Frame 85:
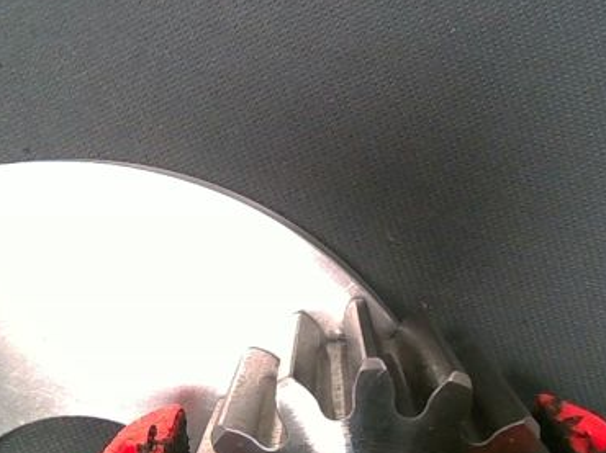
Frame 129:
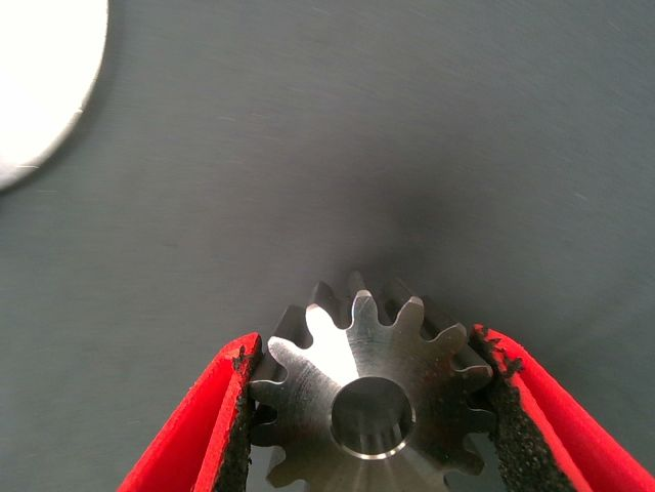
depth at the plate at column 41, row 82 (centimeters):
13
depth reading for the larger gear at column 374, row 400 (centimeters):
8
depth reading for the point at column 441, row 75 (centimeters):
14
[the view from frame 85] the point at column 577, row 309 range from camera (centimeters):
11
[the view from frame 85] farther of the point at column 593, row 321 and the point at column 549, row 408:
point at column 593, row 321
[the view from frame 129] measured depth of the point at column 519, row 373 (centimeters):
8
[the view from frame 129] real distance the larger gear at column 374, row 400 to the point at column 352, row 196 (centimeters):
9
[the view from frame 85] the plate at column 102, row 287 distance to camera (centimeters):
10
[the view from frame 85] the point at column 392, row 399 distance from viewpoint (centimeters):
7
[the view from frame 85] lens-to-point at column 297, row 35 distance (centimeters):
10
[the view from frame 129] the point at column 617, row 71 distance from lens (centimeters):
15
